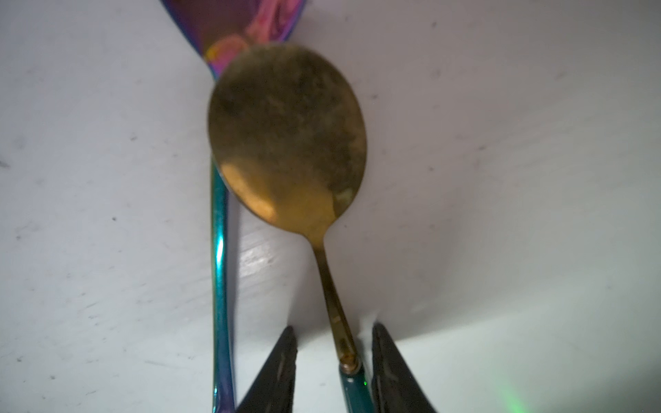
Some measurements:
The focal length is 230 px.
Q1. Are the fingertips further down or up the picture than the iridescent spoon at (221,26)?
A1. Down.

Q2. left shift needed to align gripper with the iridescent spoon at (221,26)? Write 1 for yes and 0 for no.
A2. 1

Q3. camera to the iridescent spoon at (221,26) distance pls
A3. About 2.0 inches.

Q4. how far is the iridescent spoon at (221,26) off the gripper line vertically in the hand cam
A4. 3.9 inches up.

